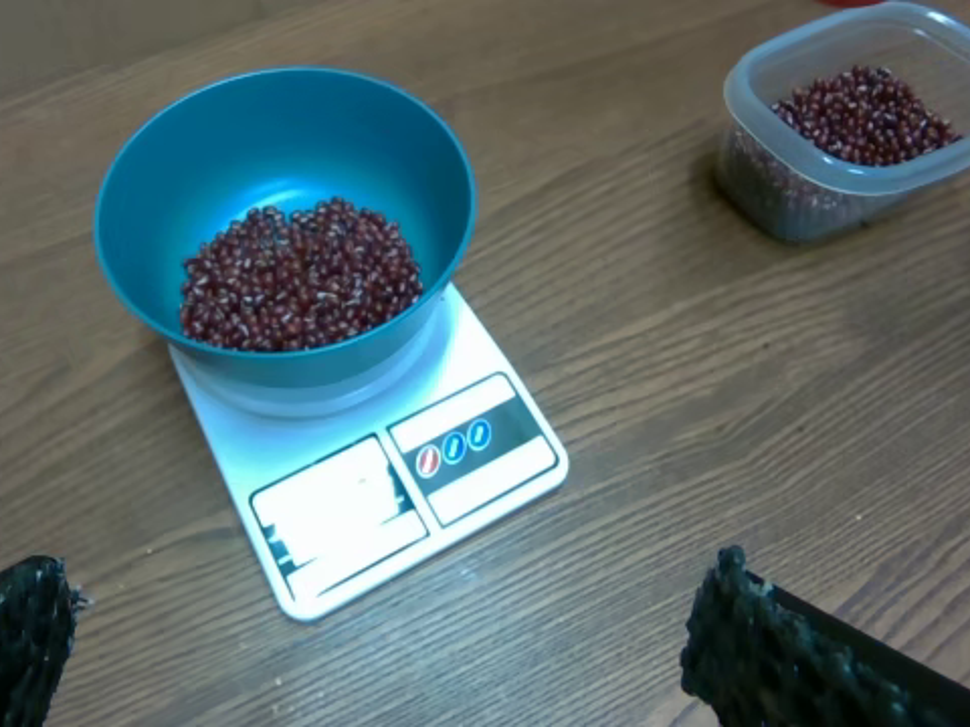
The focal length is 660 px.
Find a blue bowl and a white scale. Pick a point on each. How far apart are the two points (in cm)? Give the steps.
Blue bowl: at (289, 138), depth ≈ 35.3 cm
White scale: at (378, 463), depth ≈ 31.5 cm
Gap across the image ≈ 17.6 cm
Depth gap = 35.3 - 31.5 = 3.8 cm
Straight-line distance = sqrt(gap across the image^2 + depth gap^2) = sqrt(17.6^2 + 3.8^2) = 18.0 cm
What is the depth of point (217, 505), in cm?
32.6
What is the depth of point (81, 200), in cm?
43.1
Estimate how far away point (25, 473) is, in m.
0.34
